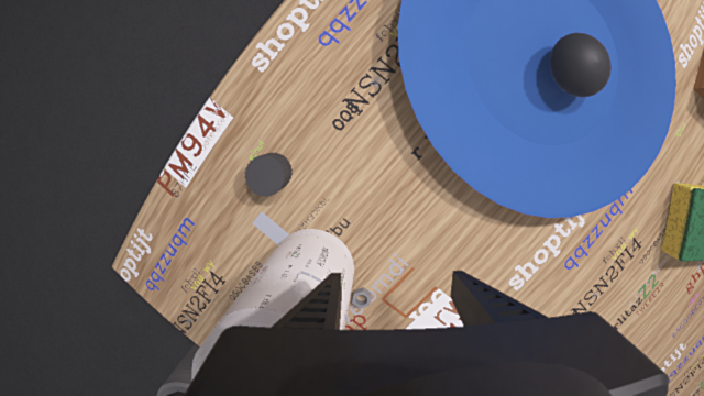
(1) Does the nut sit on the left-hand side of the gripper in this picture? Write 1 for yes and 0 for no.
Solution: 1
(2) In the end effector's frame, what displacement reaches the cap? I need it in cm. Digits only. Use signs: + is right and down and forward.
Solution: -7.2, -3.5, 8.6
(3) Along the tool's pointing axis, how far past the tip is the plate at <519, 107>? I need it in cm. Digits only.
Solution: 9.4
(4) What's the left-right, up-down, front-back correction to get the jaws on the ball? I need it in cm. Digits only. Use signs: + is right and down and forward.
Solution: 11.6, -10.7, 5.2
(5) How far do the arm's fingertips sit from the point at <311, 221>? I need it in cm. Digits only.
Solution: 11.8
(6) Identify whether the end effector should move up or down in the wrist image to point at the plate.
Solution: up
